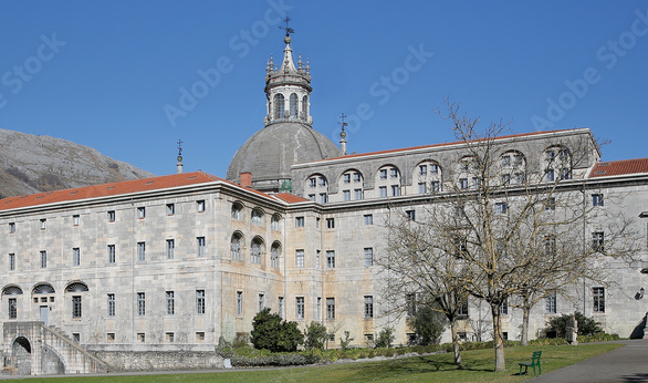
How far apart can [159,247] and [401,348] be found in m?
21.0

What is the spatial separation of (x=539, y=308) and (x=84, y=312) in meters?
37.2

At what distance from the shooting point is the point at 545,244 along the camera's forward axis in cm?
3042

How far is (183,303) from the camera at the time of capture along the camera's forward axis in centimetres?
5383

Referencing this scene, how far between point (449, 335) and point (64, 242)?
3396 centimetres

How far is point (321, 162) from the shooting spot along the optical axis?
228 feet

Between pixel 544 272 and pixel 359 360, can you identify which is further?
pixel 359 360

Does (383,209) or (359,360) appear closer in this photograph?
(359,360)

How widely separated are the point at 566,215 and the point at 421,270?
19.9m

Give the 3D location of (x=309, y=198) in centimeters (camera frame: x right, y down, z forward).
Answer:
(-148, 74, 6731)

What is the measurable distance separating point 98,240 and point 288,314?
1752 centimetres

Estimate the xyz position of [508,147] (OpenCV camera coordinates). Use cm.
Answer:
(1531, -357, 5969)

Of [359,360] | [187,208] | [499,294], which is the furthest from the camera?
[187,208]

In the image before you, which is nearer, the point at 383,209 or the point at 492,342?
the point at 492,342

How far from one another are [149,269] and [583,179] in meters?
34.3

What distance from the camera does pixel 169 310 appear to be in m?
54.6

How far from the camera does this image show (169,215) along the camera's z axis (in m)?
55.9

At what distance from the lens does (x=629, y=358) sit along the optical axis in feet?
87.9

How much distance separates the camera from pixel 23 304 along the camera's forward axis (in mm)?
61544

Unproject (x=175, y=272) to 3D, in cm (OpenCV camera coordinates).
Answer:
(-1177, 643, 5457)

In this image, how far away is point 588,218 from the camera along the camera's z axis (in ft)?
169

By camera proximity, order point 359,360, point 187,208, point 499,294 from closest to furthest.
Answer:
point 499,294, point 359,360, point 187,208

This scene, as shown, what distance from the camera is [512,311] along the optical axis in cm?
5458
